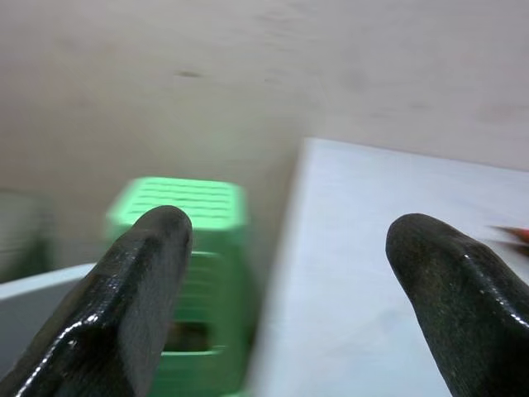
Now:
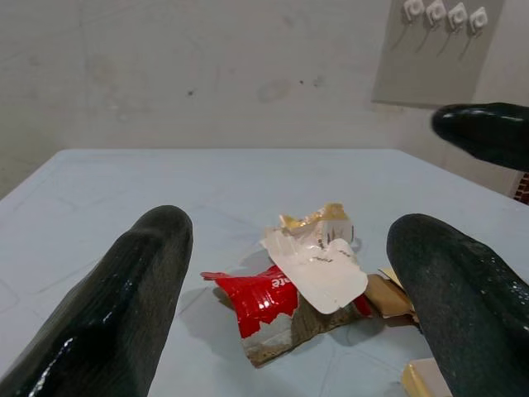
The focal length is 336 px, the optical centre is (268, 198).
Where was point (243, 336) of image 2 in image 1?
out of view
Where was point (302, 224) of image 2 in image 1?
out of view
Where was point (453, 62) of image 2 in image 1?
out of view
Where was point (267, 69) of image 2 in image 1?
[488, 94]
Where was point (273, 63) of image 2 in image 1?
[495, 89]
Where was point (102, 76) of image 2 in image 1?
[351, 86]
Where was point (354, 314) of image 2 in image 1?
out of view
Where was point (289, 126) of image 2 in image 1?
[497, 149]
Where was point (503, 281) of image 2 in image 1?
on the gripper
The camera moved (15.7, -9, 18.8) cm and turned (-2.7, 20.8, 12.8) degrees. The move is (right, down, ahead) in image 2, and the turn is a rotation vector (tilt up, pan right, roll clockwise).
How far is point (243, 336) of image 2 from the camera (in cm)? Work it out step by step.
Match in image 1: out of view, so can't triangulate
Depth ~ 21.7 cm
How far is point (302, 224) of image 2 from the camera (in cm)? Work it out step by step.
Match in image 1: out of view, so can't triangulate
Depth ~ 30.1 cm
